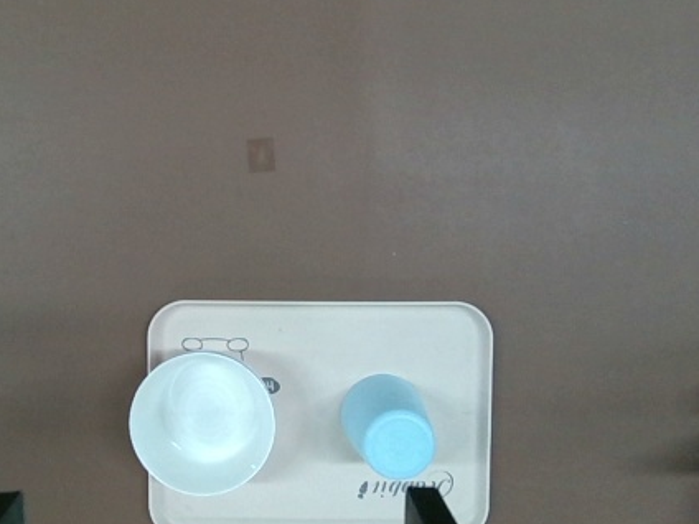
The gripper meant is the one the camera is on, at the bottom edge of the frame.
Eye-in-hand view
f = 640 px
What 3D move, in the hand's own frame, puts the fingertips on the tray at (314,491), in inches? The TCP reaches the tray at (314,491) after a tool-frame translation of 2.3 in to the right, 7.3 in down and 15.7 in forward.
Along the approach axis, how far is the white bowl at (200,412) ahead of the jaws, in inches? The white bowl at (200,412): 15.3 in.
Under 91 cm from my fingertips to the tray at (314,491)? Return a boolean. True
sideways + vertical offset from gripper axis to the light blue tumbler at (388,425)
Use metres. You'd move 0.109 m to the right and 0.095 m down.
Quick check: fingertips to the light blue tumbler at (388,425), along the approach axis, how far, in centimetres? 32.1 cm or so.
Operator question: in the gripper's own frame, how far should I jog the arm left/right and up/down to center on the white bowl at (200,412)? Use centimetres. The sideways and vertical offset from the gripper's axis to the white bowl at (200,412) is 4.2 cm to the left and 10.7 cm down.
